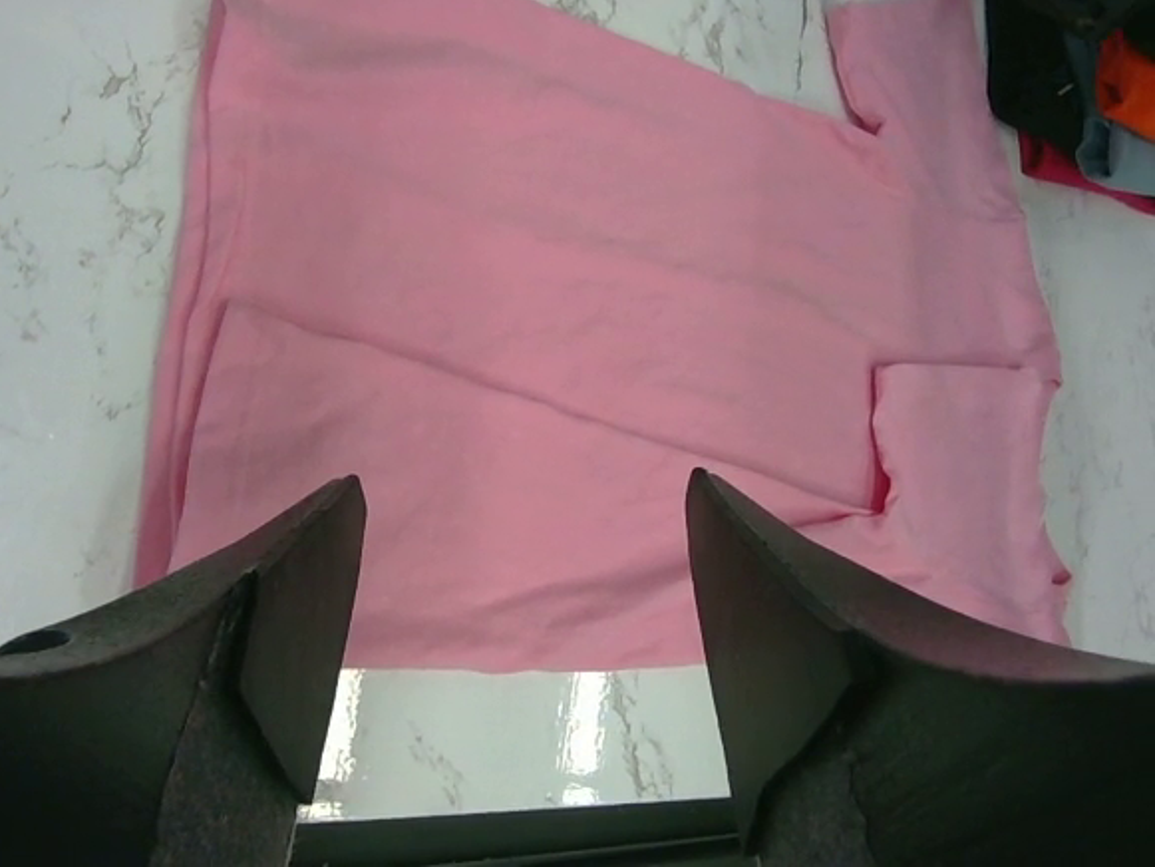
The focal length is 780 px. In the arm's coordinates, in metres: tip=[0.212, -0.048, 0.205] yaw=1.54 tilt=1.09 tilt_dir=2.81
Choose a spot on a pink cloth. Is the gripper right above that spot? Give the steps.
Pink cloth: at (515, 269)
Spot straight below the gripper: (289, 493)
Gap right in the picture ≈ 0.105 m
Gap up in the picture ≈ 0.109 m
Picture right, in the arm's axes = (cos(yaw), sin(yaw)) = (cos(1.54), sin(1.54)) = (0.031, 1.000)
Picture up, in the arm's axes = (-sin(yaw), cos(yaw)) = (-1.000, 0.031)
Move = gap right × picture right + gap up × picture up = 0.105 × (0.031, 1.000) + 0.109 × (-1.000, 0.031) = (-0.106, 0.108) m
Goal = tip + move = (0.212, -0.048) + (-0.106, 0.108) = (0.106, 0.060) m
Length of the move = √((-0.106)² + 0.108²) = 0.151 m
Lined up (within 0.02 m)? 0.151 ≥ 0.02, so no
